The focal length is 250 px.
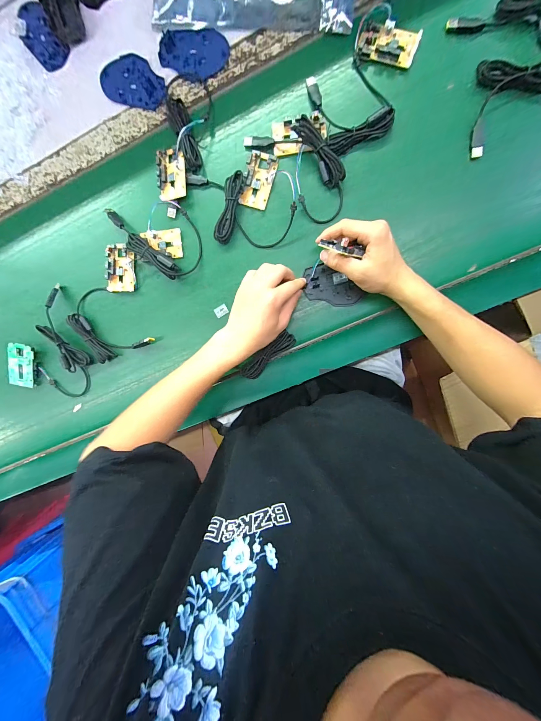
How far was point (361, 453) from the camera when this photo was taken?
28.5cm

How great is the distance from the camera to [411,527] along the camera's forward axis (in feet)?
0.646

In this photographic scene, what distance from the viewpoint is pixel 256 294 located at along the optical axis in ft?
1.170

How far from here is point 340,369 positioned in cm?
50.5

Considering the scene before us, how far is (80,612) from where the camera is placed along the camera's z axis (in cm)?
19.7

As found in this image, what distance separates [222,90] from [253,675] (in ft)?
2.153

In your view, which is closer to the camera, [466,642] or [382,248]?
[466,642]

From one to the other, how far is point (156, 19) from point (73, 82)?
0.167 metres

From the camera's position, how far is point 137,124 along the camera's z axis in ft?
1.361

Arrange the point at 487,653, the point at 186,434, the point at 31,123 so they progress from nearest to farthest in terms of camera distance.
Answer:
the point at 487,653
the point at 31,123
the point at 186,434

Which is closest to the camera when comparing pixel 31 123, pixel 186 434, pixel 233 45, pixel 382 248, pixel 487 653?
pixel 487 653

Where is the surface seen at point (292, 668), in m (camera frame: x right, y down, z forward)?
(0.013, 0.178, 0.147)

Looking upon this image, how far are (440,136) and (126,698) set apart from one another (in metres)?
0.659

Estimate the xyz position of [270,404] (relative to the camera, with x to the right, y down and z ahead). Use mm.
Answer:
(0, 91, 523)

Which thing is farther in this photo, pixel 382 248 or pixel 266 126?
pixel 266 126

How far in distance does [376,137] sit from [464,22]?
181mm

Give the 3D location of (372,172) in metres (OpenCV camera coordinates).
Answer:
(0.156, -0.287, 0.389)

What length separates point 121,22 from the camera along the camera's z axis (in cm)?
41.0

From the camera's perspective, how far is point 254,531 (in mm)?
220

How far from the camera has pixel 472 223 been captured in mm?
381

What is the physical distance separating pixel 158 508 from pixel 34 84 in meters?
0.700

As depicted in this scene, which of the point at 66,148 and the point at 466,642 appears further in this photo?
the point at 66,148

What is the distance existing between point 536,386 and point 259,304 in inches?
13.59
